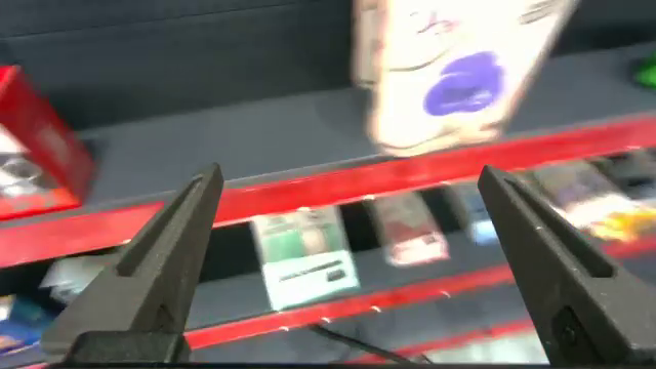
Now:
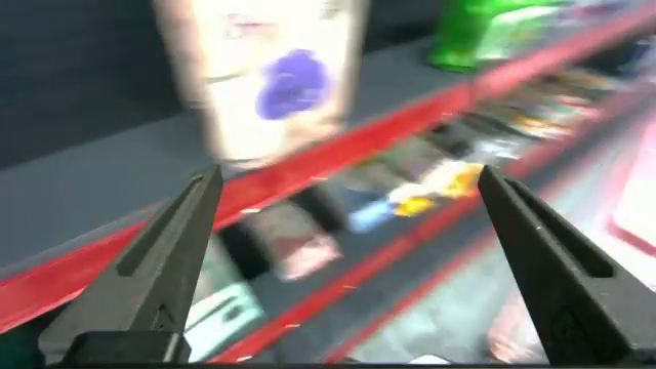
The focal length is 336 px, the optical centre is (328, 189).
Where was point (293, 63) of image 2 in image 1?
[476, 64]
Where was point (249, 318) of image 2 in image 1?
[346, 285]
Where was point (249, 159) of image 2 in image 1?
[400, 147]
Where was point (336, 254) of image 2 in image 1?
[445, 256]
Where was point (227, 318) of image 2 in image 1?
[329, 277]
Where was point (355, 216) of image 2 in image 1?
[478, 226]
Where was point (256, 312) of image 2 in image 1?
[354, 282]
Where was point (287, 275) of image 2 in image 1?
[392, 258]
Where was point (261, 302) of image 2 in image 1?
[359, 276]
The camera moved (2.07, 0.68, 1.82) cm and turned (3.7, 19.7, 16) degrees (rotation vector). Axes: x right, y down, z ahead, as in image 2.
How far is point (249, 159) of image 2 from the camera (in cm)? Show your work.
Match in image 1: (400, 147)
Lens distortion: small
With the camera's turn undone = (400, 147) rotated by (-3.7, -19.7, -16) degrees = (273, 167)
Disparity in x = 273 − 249 = 24 px
Pixels from centre = 273 − 328 = -55 px
Depth = (focal length × move right − pixels from centre × move ahead) ÷ disparity = (336 × 2.07 − (-55) × 1.82) ÷ 24 = (695.52 − (-100.1)) ÷ 24 = 795.62 ÷ 24 = 33.2 cm
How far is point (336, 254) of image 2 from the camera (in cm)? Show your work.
Match in image 1: (445, 256)
Lens distortion: small
With the camera's turn undone = (445, 256) rotated by (-3.7, -19.7, -16) degrees = (343, 256)
Disparity in x = 343 − 336 = 7 px, too small to triangulate
Depth by eye ≈ 72.5 cm
